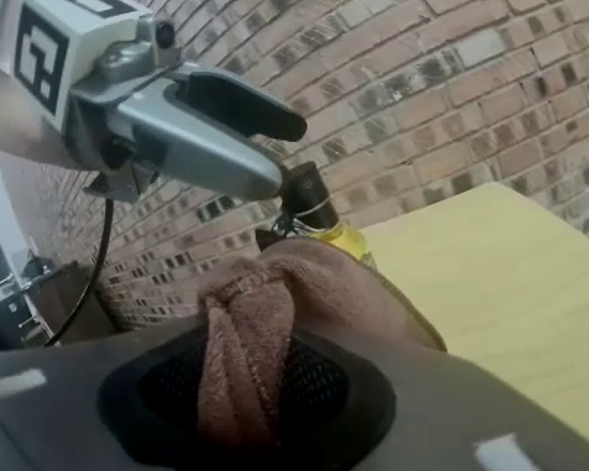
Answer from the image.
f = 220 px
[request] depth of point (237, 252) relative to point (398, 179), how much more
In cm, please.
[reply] around 22.0 centimetres
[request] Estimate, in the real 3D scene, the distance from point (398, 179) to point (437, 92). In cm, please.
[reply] around 19.9 centimetres
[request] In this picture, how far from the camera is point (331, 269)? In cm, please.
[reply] around 11.5 centimetres
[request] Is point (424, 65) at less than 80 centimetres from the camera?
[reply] yes
